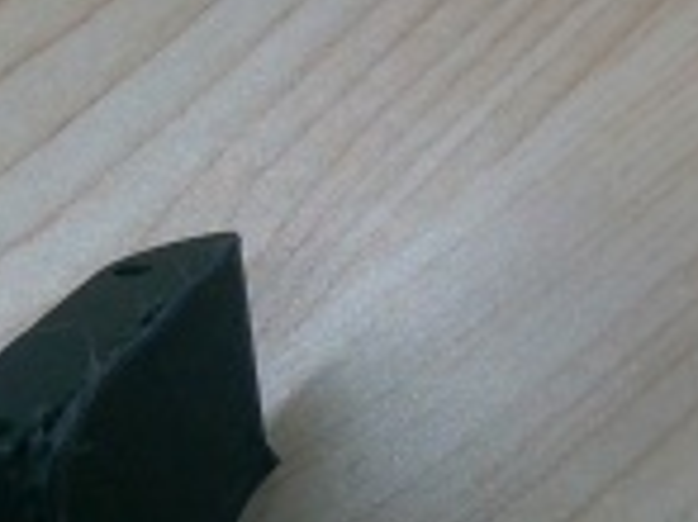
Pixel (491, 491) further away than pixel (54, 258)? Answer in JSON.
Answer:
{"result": false}
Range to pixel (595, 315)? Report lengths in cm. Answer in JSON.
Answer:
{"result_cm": 11.0}
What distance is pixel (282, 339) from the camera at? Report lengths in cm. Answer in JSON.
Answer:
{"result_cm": 11.6}
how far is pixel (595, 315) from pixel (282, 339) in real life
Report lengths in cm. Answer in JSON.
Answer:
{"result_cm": 3.4}
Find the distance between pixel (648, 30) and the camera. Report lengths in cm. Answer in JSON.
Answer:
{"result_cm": 12.6}
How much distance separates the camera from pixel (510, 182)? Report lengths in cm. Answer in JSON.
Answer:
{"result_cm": 12.0}
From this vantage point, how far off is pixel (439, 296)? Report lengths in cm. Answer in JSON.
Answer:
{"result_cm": 11.5}
